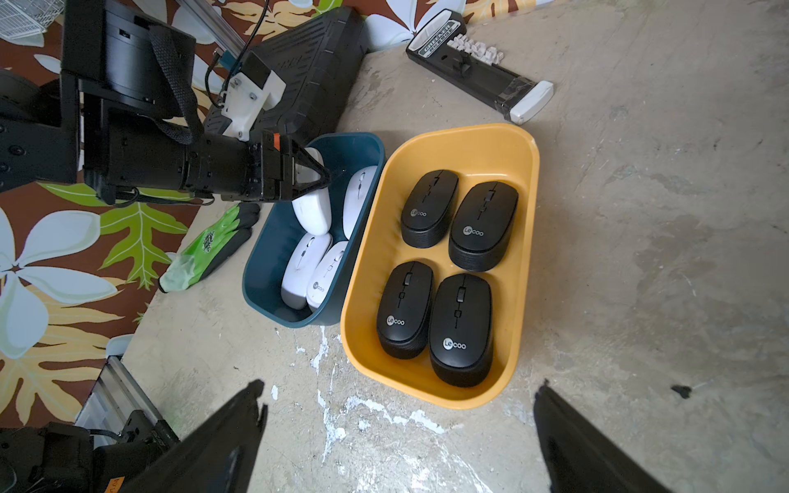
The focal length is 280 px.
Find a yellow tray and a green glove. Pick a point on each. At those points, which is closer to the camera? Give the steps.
Yellow tray: at (486, 153), depth ≈ 30.3 cm
Green glove: at (220, 240), depth ≈ 52.0 cm
Compare the depths: 30.3 < 52.0
Closer to the camera: yellow tray
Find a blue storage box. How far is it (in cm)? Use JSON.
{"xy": [349, 151], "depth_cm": 40.1}
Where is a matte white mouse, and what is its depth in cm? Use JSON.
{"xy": [313, 245], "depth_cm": 39.1}
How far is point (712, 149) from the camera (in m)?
0.241
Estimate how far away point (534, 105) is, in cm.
32.4
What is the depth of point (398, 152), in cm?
32.2
